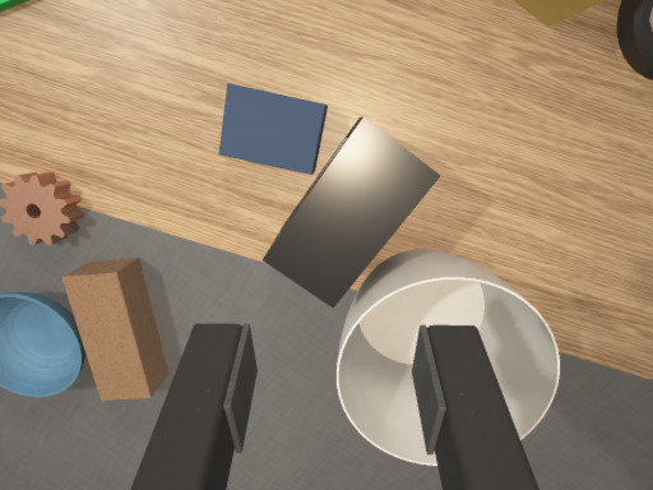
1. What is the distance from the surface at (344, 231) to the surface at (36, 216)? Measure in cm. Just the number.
26
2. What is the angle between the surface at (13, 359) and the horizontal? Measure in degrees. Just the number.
48
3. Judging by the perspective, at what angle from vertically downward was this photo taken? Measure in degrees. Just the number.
18
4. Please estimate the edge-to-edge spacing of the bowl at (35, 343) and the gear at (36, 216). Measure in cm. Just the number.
4
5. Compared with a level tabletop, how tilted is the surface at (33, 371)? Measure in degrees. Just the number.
49
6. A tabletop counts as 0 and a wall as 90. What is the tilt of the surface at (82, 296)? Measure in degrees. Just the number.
0
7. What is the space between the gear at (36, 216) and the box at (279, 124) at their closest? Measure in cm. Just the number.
13
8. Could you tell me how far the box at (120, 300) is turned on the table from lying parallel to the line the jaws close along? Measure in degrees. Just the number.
84
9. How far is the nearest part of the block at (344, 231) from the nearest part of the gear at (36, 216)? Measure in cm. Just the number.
17
